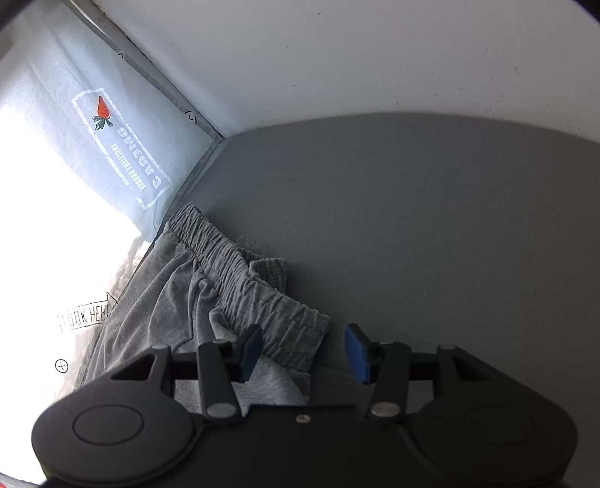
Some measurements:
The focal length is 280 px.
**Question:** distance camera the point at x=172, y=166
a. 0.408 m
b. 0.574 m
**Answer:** a. 0.408 m

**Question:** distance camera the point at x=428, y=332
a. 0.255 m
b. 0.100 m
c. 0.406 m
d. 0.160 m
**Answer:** d. 0.160 m

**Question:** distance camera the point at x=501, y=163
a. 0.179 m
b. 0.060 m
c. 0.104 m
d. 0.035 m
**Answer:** a. 0.179 m

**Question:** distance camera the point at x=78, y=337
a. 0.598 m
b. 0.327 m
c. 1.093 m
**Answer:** b. 0.327 m

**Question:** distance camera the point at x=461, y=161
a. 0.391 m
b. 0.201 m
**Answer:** b. 0.201 m

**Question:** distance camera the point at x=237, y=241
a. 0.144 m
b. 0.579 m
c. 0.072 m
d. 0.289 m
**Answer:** d. 0.289 m

